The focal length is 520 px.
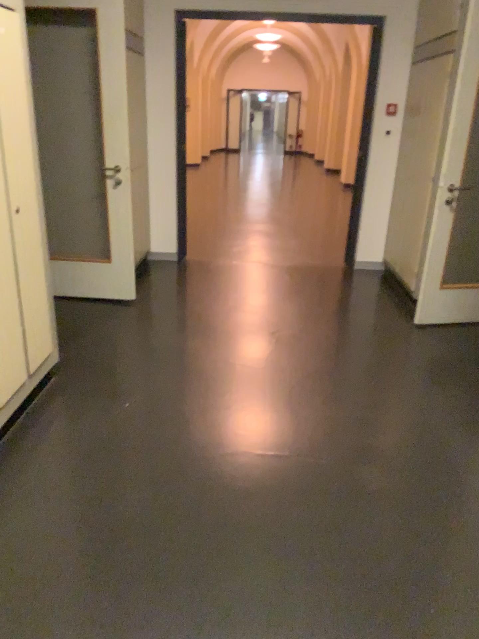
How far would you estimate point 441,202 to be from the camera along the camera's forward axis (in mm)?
3473

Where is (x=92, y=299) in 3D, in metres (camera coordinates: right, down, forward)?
(-1.14, -0.10, 4.07)

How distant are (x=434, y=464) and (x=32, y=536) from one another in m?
1.67

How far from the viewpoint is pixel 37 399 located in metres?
2.68

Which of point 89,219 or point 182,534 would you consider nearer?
point 182,534

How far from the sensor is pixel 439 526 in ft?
6.39

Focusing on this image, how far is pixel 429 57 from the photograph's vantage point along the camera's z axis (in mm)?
3990

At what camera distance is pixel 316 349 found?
11.2ft

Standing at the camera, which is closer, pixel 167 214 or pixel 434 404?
pixel 434 404

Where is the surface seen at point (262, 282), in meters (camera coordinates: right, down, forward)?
(0.21, -0.27, 4.63)

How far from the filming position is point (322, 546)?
6.03ft

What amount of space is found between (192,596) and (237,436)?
897 millimetres

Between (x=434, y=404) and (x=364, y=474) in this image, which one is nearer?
(x=364, y=474)

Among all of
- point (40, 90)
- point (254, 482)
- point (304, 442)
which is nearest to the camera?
point (254, 482)

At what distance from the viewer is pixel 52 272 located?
4.05 metres

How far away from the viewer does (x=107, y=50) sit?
137 inches

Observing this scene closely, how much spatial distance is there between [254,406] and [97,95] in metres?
2.43

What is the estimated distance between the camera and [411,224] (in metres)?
4.23

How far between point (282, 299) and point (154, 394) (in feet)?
5.74

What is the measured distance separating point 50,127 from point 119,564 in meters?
3.15

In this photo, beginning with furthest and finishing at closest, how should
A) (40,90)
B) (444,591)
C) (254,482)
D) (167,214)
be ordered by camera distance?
(167,214) > (40,90) > (254,482) > (444,591)

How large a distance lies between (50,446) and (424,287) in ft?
8.82

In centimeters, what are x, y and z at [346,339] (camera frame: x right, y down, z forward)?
(74, 18, 358)
